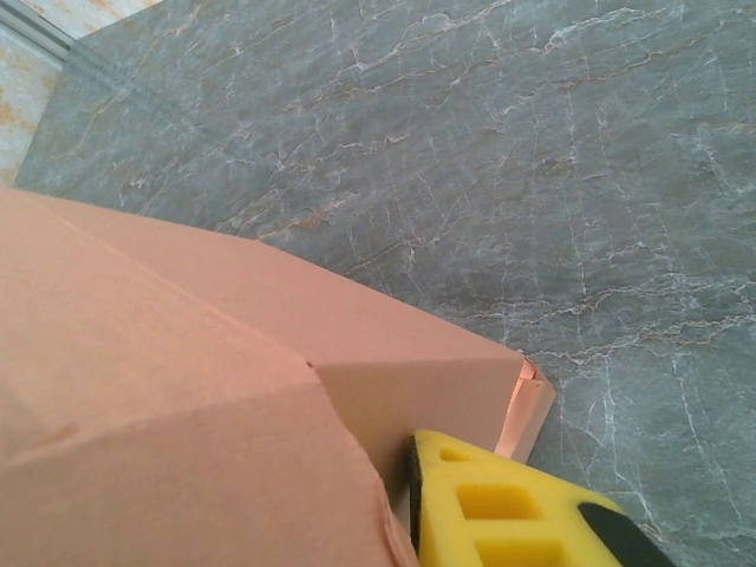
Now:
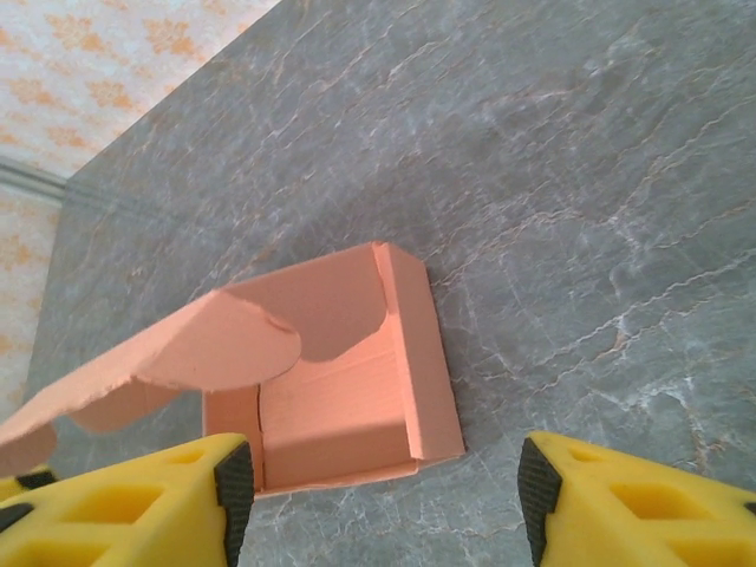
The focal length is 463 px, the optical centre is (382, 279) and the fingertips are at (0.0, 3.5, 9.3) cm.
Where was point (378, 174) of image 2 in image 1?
[503, 170]
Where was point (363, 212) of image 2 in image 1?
[468, 215]
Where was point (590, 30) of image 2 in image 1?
out of view
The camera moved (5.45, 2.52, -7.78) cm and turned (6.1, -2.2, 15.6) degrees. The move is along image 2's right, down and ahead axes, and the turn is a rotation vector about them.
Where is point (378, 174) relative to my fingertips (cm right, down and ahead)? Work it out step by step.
In image 1: (503, 170)
Lens distortion: small
With the camera's turn undone = (503, 170) rotated by (-6.1, 2.2, -15.6) degrees = (492, 189)
Shift in x = 492 - 378 = 114 px
Pixels from centre = 492 - 382 = 110 px
Depth = (focal length * move right - pixels from centre * move ahead) / shift = (463 * 5.45 - 110 * (-7.78)) / 114 = (2523.35 - (-855.8)) / 114 = 3379.15 / 114 = 29.6 cm
Right of the camera = (x - centre x) * depth / focal length = (378 - 382) * 29.6 / 463 = -0.3 cm
Down from the camera = (y - centre y) * depth / focal length = (174 - 279) * 29.6 / 463 = -6.7 cm
From the fingertips = (right, down, depth) - fingertips = (-0.3, -6.7, 29.6) - (0.0, 3.5, 9.3) = (-0.3, -10.2, 20.3) cm
Between the fingers? no
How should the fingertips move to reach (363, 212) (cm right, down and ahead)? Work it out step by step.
In image 1: (468, 215)
Lens distortion: small
With the camera's turn undone = (468, 215) rotated by (-6.1, 2.2, -15.6) degrees = (472, 241)
Shift in x = 472 - 363 = 109 px
Pixels from centre = 472 - 382 = 90 px
Depth = (focal length * move right - pixels from centre * move ahead) / shift = (463 * 5.45 - 90 * (-7.78)) / 109 = (2523.35 - (-700.2)) / 109 = 3223.55 / 109 = 29.6 cm
Right of the camera = (x - centre x) * depth / focal length = (363 - 382) * 29.6 / 463 = -1.2 cm
Down from the camera = (y - centre y) * depth / focal length = (212 - 279) * 29.6 / 463 = -4.3 cm
From the fingertips = (right, down, depth) - fingertips = (-1.2, -4.3, 29.6) - (0.0, 3.5, 9.3) = (-1.2, -7.8, 20.3) cm
Between the fingers? no
